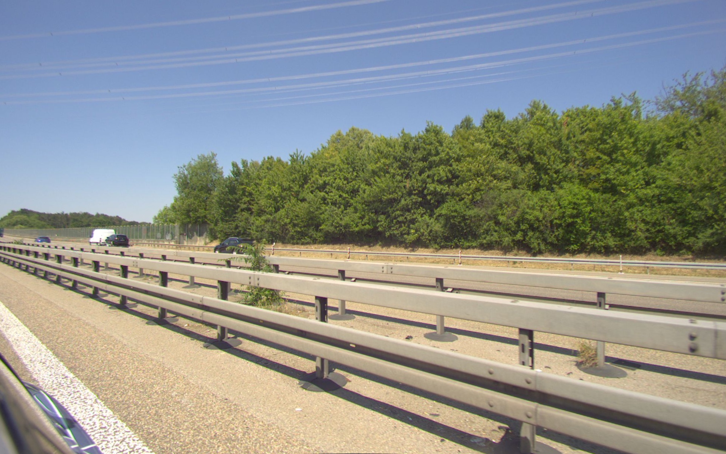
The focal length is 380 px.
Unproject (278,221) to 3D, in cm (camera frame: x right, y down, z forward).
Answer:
(-944, -47, 4501)

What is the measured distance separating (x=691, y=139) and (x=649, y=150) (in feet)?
12.4

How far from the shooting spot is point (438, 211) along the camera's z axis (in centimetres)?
3492

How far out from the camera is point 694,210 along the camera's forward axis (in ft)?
80.3

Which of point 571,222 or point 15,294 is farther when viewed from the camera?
point 571,222

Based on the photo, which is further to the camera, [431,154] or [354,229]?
[354,229]

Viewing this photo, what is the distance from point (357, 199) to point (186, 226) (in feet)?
109

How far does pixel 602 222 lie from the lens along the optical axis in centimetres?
2838

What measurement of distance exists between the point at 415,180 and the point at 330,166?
13.0m

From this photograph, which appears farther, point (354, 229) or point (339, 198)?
point (339, 198)

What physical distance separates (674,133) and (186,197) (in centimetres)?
5790

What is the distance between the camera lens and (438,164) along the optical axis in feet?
118

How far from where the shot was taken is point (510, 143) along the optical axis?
119ft

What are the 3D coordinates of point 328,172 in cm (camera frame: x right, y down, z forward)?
(-347, -621, 4516)

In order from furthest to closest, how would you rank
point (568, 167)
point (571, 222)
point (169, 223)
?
point (169, 223), point (568, 167), point (571, 222)

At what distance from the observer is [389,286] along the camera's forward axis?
40.0ft

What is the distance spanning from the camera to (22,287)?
10788 mm

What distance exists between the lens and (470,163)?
35.0 metres

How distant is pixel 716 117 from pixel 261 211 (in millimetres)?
45205

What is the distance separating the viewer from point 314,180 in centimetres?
4564

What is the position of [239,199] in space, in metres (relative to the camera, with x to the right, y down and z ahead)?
(-16.02, -3.51, 51.39)

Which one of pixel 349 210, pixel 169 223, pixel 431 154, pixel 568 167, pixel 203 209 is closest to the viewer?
pixel 568 167

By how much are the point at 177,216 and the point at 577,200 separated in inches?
2352
